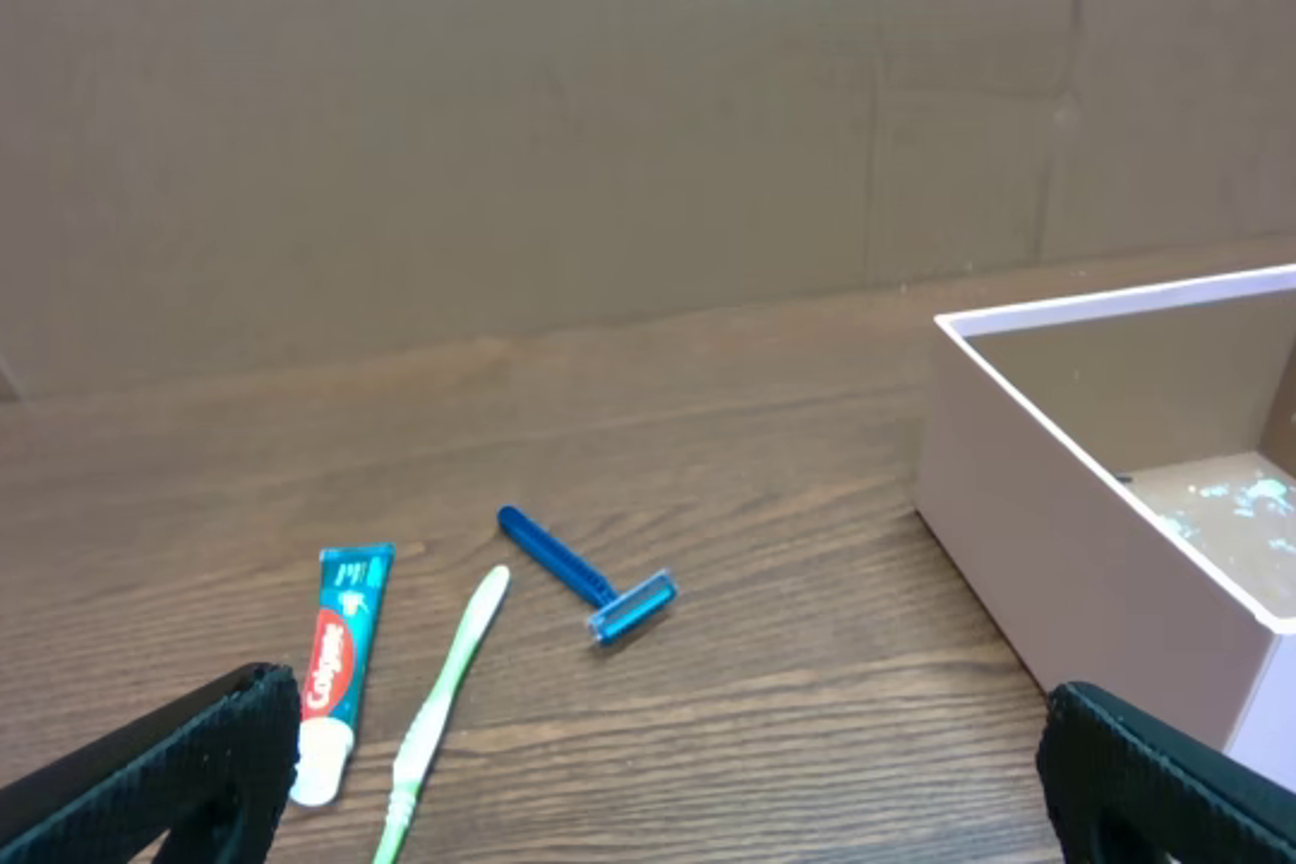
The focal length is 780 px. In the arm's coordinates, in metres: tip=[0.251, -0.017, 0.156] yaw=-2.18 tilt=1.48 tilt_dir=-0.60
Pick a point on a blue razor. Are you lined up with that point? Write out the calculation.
Blue razor: pixel (625, 613)
Going straight down, the gripper lands: below the picture
Error right in the picture ≈ -0.029 m
Error up in the picture ≈ 0.175 m
Picture right, in the arm's axes = (cos(yaw), sin(yaw)) = (cos(-2.18), sin(-2.18)) = (-0.572, -0.820)
Picture up, in the arm's axes = (-sin(yaw), cos(yaw)) = (0.820, -0.572)
Move = error right × picture right + error up × picture up = -0.029 × (-0.572, -0.820) + 0.175 × (0.820, -0.572) = (0.160, -0.076) m
Goal = tip + move = (0.251, -0.017) + (0.160, -0.076) = (0.411, -0.093) m
Distance to move = √(0.160² + (-0.076)²) = 0.177 m
Lined up (within 0.02 m)? 0.177 ≥ 0.02, so no
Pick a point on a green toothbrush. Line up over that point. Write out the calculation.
Green toothbrush: pixel (411, 766)
Going straight down, the gripper lands: below the picture
Error right in the picture ≈ -0.105 m
Error up in the picture ≈ 0.112 m
Picture right, in the arm's axes = (cos(yaw), sin(yaw)) = (cos(-2.18), sin(-2.18)) = (-0.572, -0.820)
Picture up, in the arm's axes = (-sin(yaw), cos(yaw)) = (0.820, -0.572)
Move = error right × picture right + error up × picture up = -0.105 × (-0.572, -0.820) + 0.112 × (0.820, -0.572) = (0.152, 0.022) m
Goal = tip + move = (0.251, -0.017) + (0.152, 0.022) = (0.403, 0.005) m
Distance to move = √(0.152² + 0.022²) = 0.154 m
Lined up to begin with (within 0.02 m)? 0.154 ≥ 0.02, so no
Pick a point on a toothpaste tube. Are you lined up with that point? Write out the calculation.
Toothpaste tube: pixel (358, 565)
Going straight down, the gripper lands: below the picture
Error right in the picture ≈ -0.160 m
Error up in the picture ≈ 0.219 m
Picture right, in the arm's axes = (cos(yaw), sin(yaw)) = (cos(-2.18), sin(-2.18)) = (-0.572, -0.820)
Picture up, in the arm's axes = (-sin(yaw), cos(yaw)) = (0.820, -0.572)
Move = error right × picture right + error up × picture up = -0.160 × (-0.572, -0.820) + 0.219 × (0.820, -0.572) = (0.271, 0.006) m
Goal = tip + move = (0.251, -0.017) + (0.271, 0.006) = (0.522, -0.011) m
Distance to move = √(0.271² + 0.006²) = 0.271 m
Lined up (within 0.02 m)? 0.271 ≥ 0.02, so no
